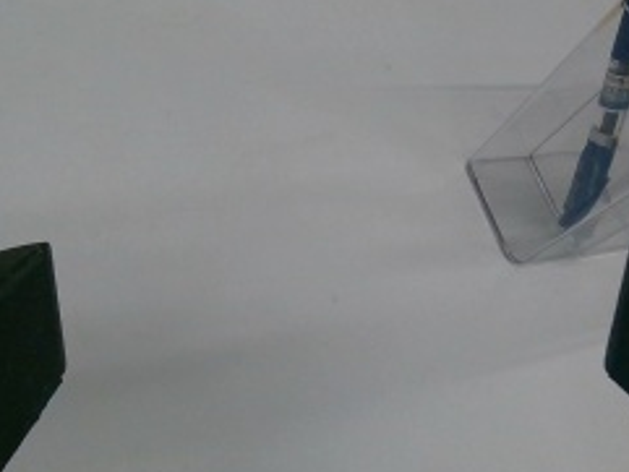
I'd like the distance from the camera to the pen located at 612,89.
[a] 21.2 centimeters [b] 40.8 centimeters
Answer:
a
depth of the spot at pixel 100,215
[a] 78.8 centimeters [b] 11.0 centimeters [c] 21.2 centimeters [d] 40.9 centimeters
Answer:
c
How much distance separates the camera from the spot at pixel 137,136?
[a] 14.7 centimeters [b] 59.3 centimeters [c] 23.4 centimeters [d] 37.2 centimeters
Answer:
c
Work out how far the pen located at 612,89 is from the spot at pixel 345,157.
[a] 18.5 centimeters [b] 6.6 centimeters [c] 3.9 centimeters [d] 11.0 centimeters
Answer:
d
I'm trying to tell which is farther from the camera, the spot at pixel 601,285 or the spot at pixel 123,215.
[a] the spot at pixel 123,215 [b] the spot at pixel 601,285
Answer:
b
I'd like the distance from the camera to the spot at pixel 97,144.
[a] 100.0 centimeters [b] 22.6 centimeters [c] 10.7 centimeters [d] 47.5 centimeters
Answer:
b
